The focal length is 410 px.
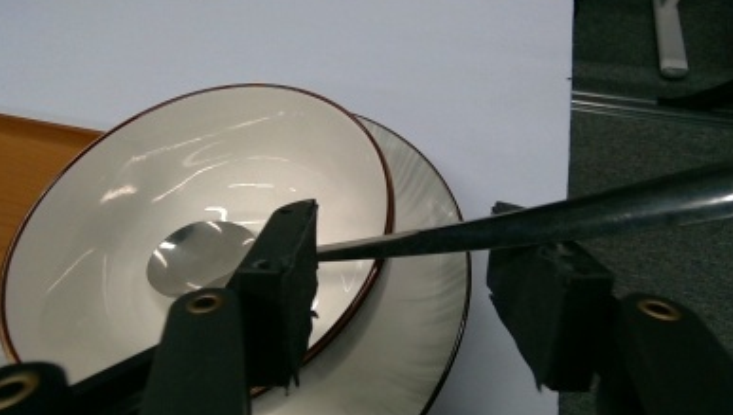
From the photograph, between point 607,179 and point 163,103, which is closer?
point 163,103

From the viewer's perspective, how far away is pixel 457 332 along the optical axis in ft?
0.50

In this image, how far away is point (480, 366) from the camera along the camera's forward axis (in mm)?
162

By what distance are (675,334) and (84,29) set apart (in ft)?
1.44

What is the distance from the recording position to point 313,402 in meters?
0.14

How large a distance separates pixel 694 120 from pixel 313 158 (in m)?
1.36

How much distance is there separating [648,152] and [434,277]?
1.17 meters

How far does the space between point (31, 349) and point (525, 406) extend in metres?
0.16

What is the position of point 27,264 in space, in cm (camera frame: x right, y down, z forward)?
(-10.5, 1.8, 12.6)

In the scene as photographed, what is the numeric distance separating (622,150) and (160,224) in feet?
3.99

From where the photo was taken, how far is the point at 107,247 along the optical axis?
0.15 meters

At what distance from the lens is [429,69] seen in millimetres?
269

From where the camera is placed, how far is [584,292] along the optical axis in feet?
0.22

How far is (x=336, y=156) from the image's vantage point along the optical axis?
14.8 cm

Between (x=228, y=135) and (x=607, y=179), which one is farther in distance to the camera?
(x=607, y=179)

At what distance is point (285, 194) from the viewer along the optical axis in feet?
0.53

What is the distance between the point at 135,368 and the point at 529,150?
0.681ft

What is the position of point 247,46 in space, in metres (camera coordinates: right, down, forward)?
(-0.089, -0.121, 0.305)

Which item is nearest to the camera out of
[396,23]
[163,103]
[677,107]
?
[163,103]

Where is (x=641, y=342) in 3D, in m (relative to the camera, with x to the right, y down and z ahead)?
(0.039, 0.019, 0.059)

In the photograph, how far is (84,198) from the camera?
0.14 meters

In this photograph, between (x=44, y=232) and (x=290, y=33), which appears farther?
(x=290, y=33)

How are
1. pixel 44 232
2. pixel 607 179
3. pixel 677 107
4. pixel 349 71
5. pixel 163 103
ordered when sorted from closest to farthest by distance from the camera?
1. pixel 44 232
2. pixel 163 103
3. pixel 349 71
4. pixel 607 179
5. pixel 677 107
